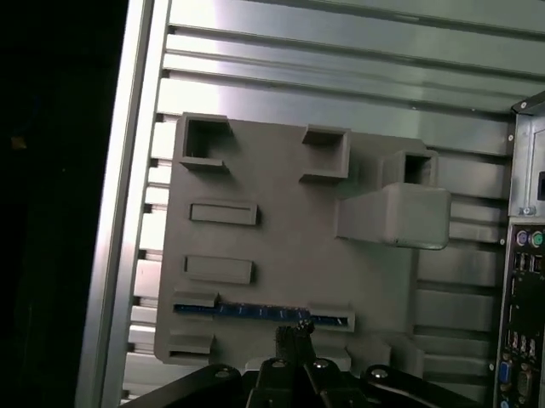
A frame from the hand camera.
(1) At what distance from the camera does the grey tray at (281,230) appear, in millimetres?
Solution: roughly 284 mm
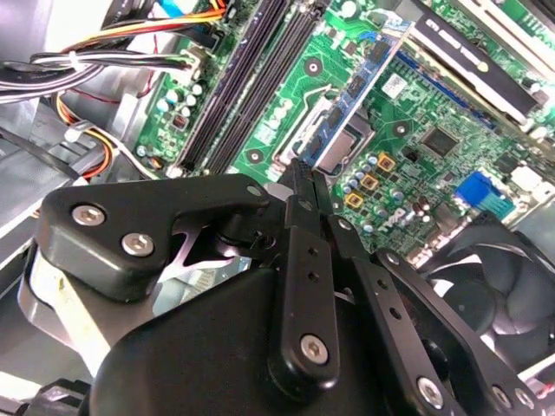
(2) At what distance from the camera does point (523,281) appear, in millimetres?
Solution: roughly 176 mm
